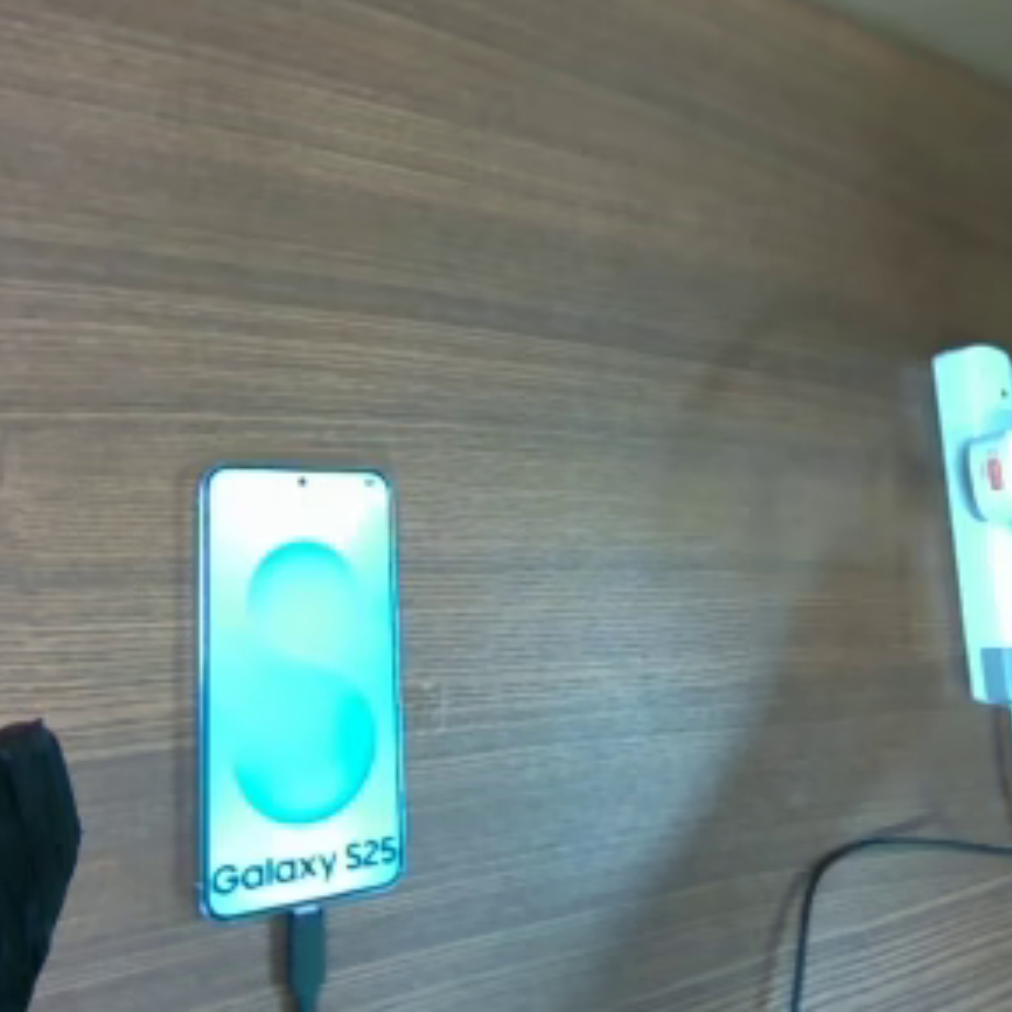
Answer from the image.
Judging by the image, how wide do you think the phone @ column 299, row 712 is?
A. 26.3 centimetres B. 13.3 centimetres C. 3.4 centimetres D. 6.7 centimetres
D.
